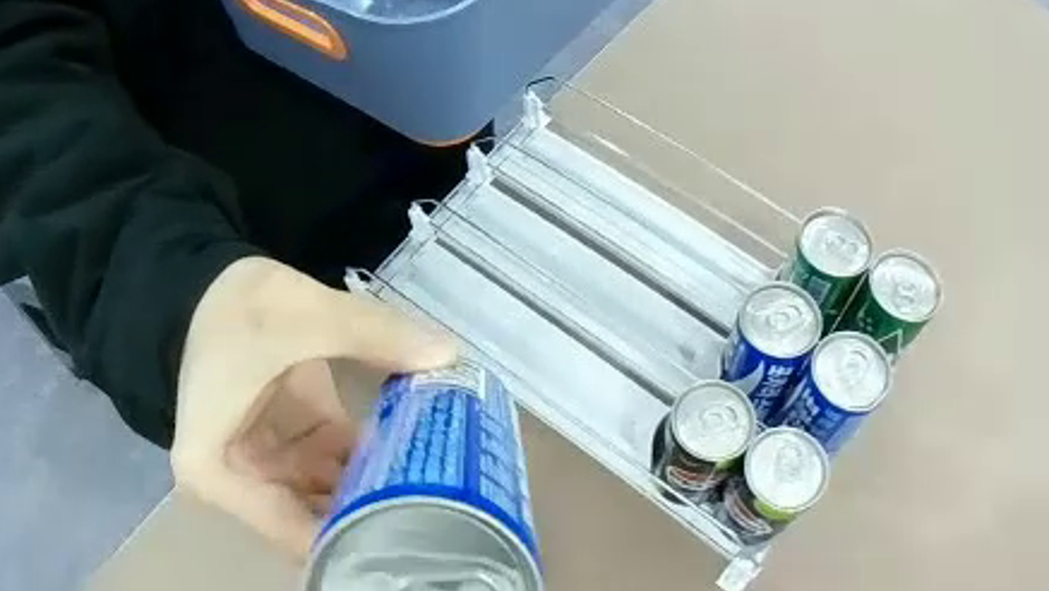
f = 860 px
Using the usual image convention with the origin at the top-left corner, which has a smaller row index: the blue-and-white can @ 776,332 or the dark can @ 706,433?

the blue-and-white can

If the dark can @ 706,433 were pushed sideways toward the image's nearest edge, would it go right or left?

right

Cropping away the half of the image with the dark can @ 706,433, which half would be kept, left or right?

left

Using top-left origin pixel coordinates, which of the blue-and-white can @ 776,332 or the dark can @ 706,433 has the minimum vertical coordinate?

the blue-and-white can

